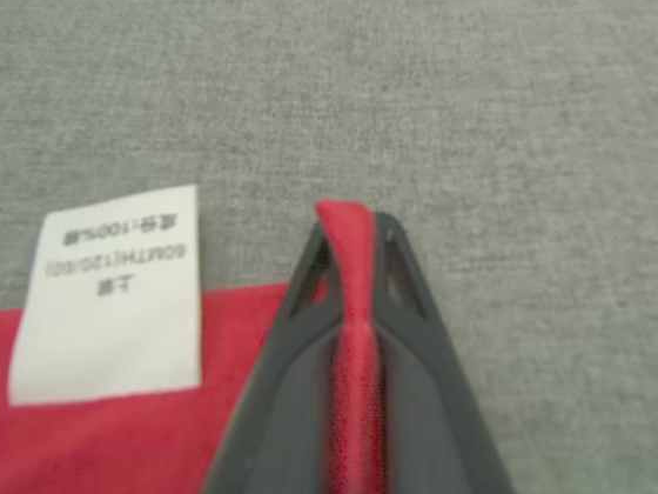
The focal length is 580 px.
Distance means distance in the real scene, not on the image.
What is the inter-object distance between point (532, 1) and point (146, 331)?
112 mm

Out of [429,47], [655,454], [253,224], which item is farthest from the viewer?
[429,47]

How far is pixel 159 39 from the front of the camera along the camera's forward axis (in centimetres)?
12.8

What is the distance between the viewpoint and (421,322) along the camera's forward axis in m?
0.078

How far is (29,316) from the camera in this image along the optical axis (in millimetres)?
91

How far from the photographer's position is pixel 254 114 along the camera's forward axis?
11.3 centimetres

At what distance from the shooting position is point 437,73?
0.117m

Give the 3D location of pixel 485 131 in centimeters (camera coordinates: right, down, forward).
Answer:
(3.0, -2.2, 10.8)

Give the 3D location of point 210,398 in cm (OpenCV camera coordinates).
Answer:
(-1.6, 2.1, 8.3)

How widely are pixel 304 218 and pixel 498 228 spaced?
3.3 centimetres

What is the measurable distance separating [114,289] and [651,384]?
0.265ft

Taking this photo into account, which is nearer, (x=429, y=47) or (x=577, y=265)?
(x=577, y=265)

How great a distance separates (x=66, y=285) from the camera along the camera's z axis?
0.093m

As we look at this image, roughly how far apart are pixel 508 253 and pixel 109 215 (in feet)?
0.217

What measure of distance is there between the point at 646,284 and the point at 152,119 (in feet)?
0.309

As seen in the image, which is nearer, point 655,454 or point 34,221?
point 655,454

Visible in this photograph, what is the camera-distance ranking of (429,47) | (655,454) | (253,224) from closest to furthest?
1. (655,454)
2. (253,224)
3. (429,47)

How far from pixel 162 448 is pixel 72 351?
0.021 meters

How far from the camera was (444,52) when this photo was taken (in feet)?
0.398

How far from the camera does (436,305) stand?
90mm

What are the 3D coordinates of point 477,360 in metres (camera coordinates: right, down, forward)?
(0.022, 0.016, 0.085)

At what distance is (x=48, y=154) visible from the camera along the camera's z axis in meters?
0.110

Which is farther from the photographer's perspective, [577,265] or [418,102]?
[418,102]
